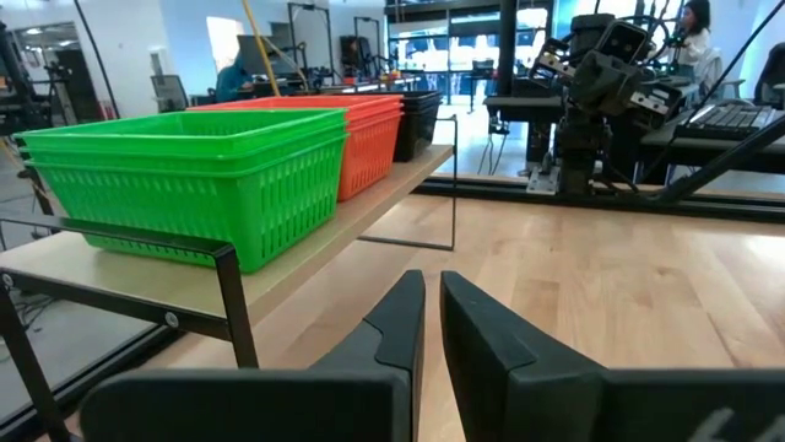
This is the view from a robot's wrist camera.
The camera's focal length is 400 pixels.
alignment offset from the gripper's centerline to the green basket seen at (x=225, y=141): 89 mm to the left, 29 mm up.
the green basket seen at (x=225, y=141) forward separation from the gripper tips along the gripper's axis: 87 mm.
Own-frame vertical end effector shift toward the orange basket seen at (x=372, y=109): Up.
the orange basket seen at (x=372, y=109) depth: 317 mm.
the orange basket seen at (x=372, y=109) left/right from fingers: 30 mm to the left.
